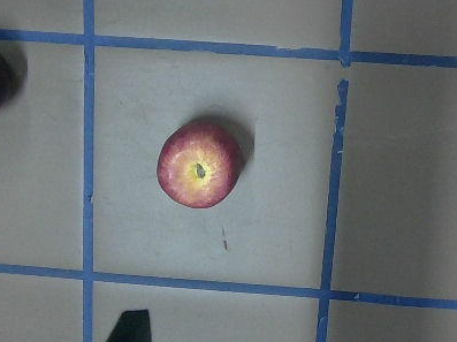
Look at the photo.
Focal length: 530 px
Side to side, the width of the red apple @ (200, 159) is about 70 mm.
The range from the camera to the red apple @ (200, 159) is 457 mm.
